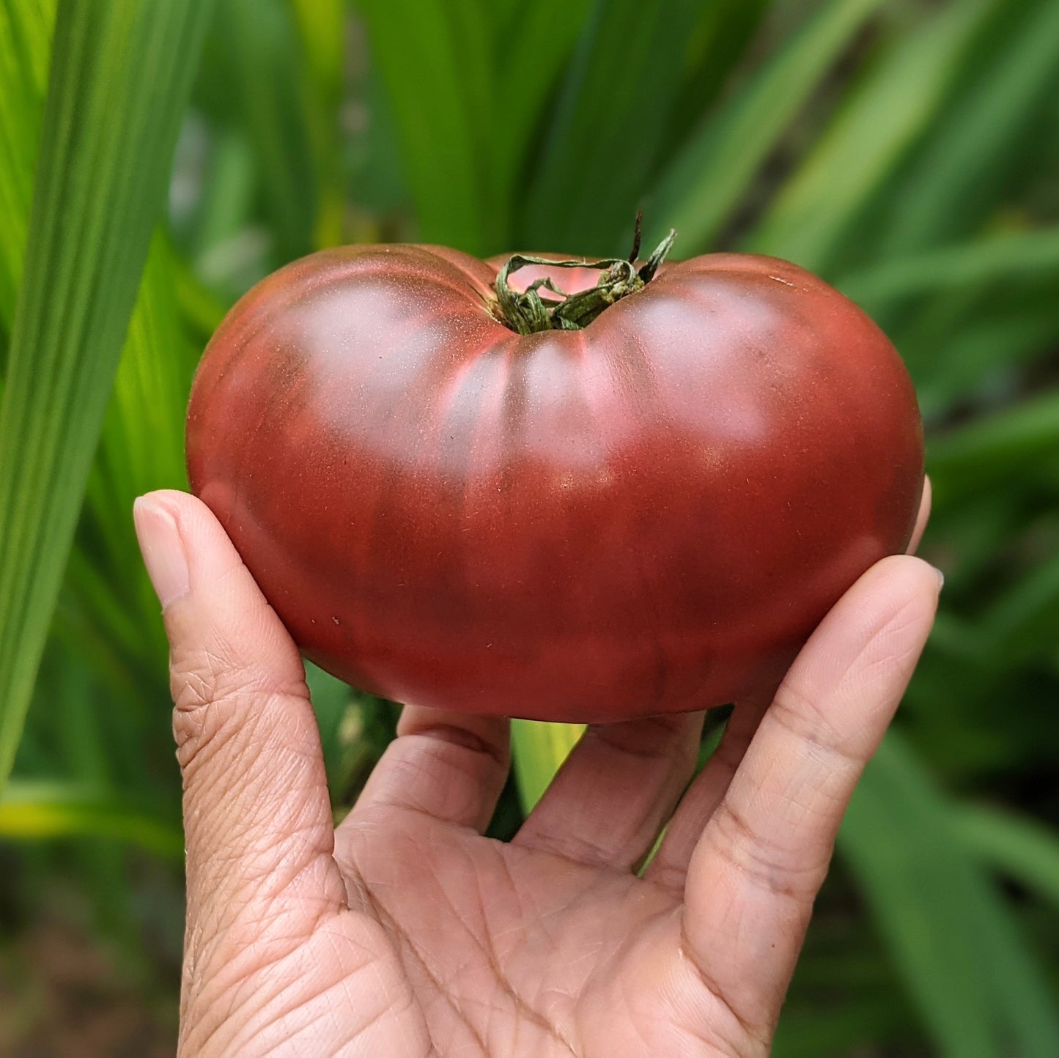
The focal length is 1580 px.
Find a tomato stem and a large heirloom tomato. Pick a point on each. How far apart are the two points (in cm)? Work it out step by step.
Tomato stem: at (576, 304), depth ≈ 25.4 cm
Large heirloom tomato: at (553, 473), depth ≈ 23.0 cm
Difference in the image plane ≈ 2.8 cm
Depth difference = 25.4 - 23.0 = 2.4 cm
Distance = sqrt(difference in the image plane^2 + depth difference^2) = sqrt(2.8^2 + 2.4^2) = 3.7 cm
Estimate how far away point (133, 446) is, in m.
0.303
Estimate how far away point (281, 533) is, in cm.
24.3
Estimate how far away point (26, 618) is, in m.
0.239
